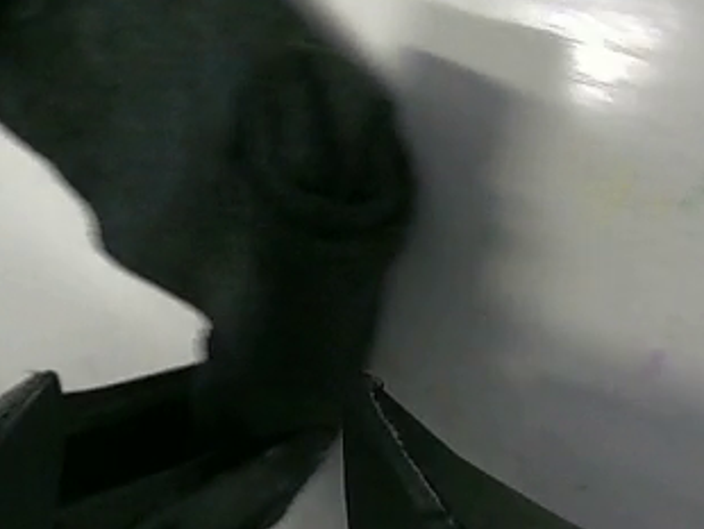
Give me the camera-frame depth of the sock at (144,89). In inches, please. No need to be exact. 8 inches
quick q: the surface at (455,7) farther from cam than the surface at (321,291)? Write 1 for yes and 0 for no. 0
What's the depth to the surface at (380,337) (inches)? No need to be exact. 7 inches
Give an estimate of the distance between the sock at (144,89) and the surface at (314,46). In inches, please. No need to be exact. 2 inches
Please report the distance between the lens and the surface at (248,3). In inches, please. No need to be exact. 7 inches
